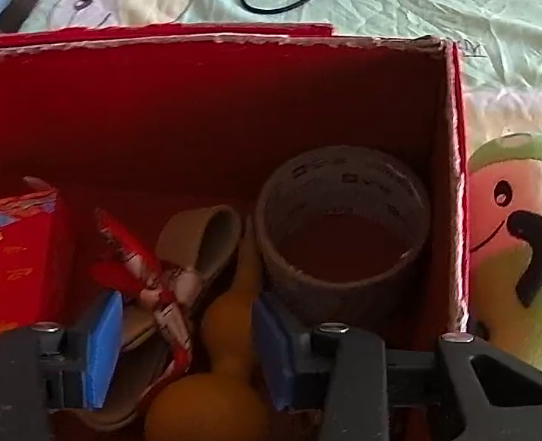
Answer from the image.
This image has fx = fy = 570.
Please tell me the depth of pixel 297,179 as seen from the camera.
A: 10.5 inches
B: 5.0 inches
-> A
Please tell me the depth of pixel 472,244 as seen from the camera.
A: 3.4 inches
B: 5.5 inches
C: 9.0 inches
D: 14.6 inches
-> C
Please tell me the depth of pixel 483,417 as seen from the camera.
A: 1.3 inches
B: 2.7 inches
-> B
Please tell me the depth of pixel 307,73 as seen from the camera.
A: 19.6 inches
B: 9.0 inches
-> B
